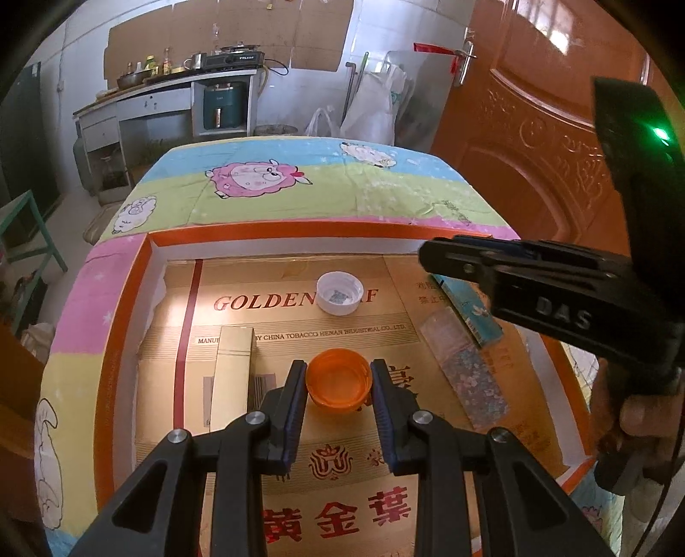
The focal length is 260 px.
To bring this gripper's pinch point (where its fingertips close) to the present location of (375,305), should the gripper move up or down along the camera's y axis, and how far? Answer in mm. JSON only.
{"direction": "up", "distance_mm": 31}

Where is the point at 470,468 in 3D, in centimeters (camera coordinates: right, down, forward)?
(4.1, 5.3, 6.3)

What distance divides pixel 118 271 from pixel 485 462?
263 millimetres

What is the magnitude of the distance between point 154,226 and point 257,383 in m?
0.193

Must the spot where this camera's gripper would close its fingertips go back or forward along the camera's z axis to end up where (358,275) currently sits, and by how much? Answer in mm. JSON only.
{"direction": "forward", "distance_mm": 67}

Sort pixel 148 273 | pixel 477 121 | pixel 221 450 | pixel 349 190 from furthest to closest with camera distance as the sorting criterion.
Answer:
pixel 477 121, pixel 349 190, pixel 148 273, pixel 221 450

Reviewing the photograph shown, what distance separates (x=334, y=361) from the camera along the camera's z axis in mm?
123

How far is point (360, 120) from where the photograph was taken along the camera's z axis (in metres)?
1.104

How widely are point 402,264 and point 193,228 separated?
0.166m

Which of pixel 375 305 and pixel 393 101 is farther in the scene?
pixel 393 101

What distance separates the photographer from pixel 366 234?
0.197m

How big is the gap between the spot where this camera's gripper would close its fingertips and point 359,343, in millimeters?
33

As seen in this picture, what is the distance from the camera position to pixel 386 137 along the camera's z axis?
112.0cm

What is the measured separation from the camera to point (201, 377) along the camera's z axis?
12.7cm

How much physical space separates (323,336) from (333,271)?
0.153 feet

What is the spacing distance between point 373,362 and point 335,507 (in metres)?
0.078

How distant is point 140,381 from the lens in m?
0.116

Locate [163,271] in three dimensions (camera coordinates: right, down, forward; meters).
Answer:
(-0.135, -0.021, 0.167)

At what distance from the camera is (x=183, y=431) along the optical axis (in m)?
0.065

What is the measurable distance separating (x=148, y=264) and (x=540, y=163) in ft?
2.428

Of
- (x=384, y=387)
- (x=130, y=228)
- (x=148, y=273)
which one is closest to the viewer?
(x=384, y=387)

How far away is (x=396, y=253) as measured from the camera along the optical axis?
8.60 inches

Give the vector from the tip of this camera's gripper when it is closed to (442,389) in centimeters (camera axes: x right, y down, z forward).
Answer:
(6.4, 2.1, 1.8)

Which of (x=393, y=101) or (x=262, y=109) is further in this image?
(x=262, y=109)

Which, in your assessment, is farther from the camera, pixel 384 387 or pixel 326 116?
pixel 326 116

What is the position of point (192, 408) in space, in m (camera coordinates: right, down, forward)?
(-0.079, 0.058, 0.115)

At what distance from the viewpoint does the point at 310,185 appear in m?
0.283
